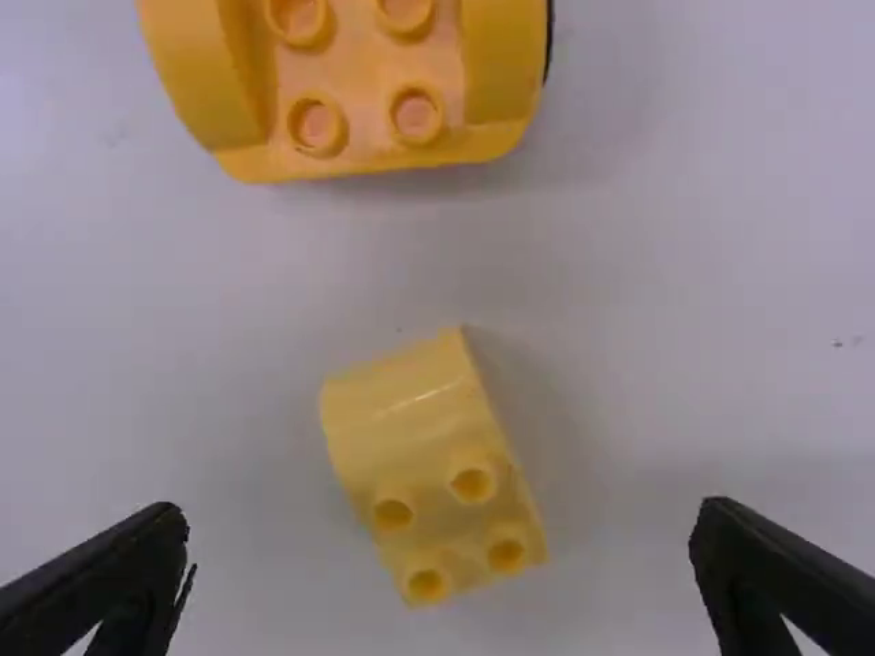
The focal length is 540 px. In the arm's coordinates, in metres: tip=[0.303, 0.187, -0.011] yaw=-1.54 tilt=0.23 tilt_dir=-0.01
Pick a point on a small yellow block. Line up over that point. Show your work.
Small yellow block: pixel (438, 473)
Where the gripper would land: (442, 520)
Offset right in the picture: about -0.001 m
Offset up in the picture: about 0.010 m
Picture right, in the arm's axes = (cos(yaw), sin(yaw)) = (cos(-1.54), sin(-1.54)) = (0.031, -1.000)
Picture up, in the arm's axes = (-sin(yaw), cos(yaw)) = (1.000, 0.031)
Move = offset right * picture right + offset up * picture up = -0.001 * (0.031, -1.000) + 0.010 * (1.000, 0.031) = (0.010, 0.001) m
Goal = tip + move = (0.303, 0.187) + (0.010, 0.001) = (0.313, 0.188) m
Length of the move = sqrt(0.010^2 + 0.001^2) = 0.010 m
Lined up before the move (within 0.02 m)? 0.010 < 0.02, so yes
